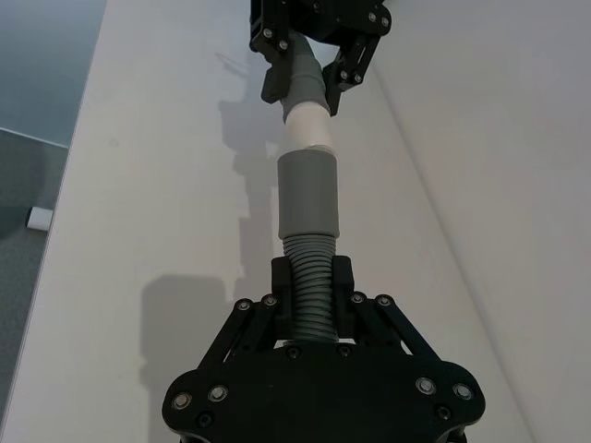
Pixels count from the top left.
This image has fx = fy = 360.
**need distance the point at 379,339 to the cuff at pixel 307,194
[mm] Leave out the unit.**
75

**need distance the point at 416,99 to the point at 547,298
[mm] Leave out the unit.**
369

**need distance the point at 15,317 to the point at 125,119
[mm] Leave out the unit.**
727

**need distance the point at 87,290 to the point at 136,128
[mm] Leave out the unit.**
142

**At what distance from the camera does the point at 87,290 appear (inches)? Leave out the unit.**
8.0

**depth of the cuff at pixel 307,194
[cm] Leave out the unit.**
17.6

